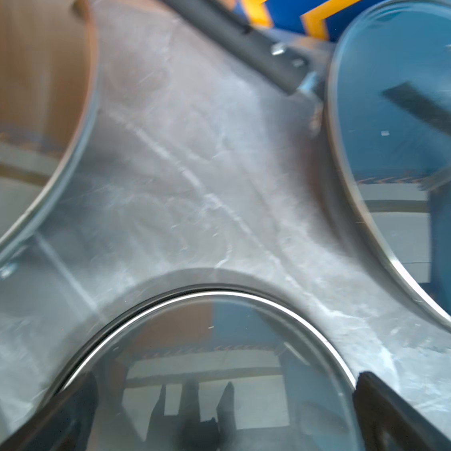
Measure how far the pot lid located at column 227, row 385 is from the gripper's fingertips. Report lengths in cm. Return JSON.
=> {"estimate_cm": 13.0}
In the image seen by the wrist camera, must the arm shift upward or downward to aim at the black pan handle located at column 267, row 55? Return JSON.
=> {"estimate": "up"}
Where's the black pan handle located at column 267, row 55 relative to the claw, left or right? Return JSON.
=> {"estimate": "right"}
